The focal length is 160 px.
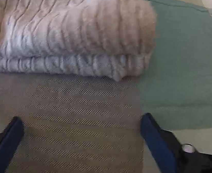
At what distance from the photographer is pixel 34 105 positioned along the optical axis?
11.8 cm

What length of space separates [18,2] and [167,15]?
0.601 feet

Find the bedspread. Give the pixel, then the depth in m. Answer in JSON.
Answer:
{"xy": [198, 66], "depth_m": 0.148}

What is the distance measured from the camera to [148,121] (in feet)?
0.331

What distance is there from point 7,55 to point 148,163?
0.456ft

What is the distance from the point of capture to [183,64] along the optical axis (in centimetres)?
14.7

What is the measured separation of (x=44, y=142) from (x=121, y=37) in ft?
0.290

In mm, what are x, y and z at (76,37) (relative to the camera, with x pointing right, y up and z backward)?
(-17, 30, -92)

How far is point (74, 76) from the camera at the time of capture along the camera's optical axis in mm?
133

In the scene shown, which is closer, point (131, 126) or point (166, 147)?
point (166, 147)

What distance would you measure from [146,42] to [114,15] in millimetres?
26

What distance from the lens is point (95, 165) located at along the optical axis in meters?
0.099

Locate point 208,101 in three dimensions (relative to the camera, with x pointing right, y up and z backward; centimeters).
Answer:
(10.0, -1.6, -12.8)

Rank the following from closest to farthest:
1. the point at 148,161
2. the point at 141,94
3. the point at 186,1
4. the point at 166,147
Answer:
the point at 166,147
the point at 148,161
the point at 141,94
the point at 186,1

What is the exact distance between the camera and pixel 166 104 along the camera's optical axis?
0.125 meters

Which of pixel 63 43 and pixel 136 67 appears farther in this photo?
pixel 136 67

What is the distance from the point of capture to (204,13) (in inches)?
8.10

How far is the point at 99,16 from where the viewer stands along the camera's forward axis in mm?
86
